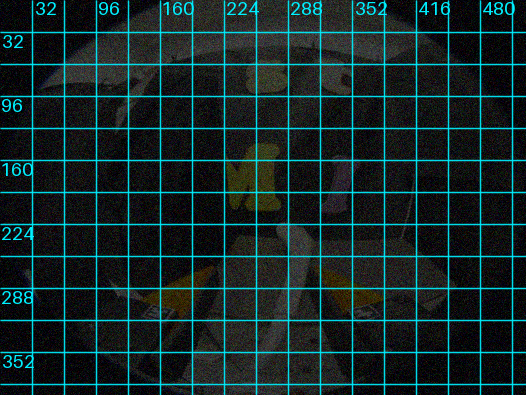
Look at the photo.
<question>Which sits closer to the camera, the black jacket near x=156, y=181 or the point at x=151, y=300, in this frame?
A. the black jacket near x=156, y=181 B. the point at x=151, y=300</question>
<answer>B</answer>
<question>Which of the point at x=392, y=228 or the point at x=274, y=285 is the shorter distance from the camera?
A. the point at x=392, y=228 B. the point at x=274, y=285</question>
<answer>B</answer>
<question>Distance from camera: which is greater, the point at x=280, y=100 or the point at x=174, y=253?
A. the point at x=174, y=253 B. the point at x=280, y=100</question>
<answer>B</answer>
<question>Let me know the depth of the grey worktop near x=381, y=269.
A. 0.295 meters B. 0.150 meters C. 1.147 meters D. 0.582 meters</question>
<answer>A</answer>
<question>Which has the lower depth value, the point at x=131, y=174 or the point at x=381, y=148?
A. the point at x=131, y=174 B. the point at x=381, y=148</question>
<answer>A</answer>
